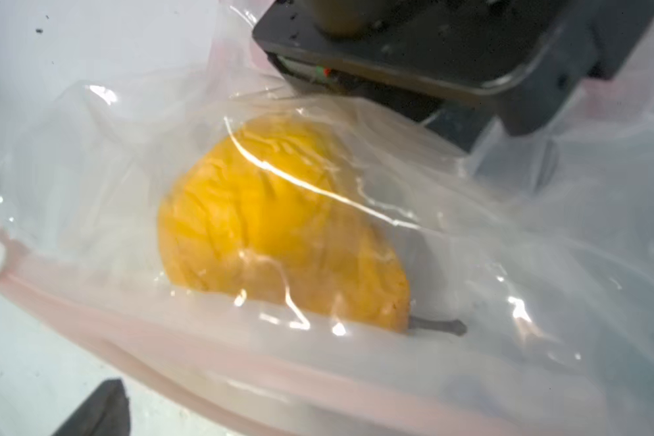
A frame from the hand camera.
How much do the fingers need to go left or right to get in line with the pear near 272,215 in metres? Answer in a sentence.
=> The left/right gap between the gripper fingers and the pear near 272,215 measures 0.004m to the left.
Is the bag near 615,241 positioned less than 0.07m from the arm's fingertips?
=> No.
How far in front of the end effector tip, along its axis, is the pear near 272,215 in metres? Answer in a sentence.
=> Looking down the gripper's axis, the fingertips are behind the pear near 272,215 by 0.038m.
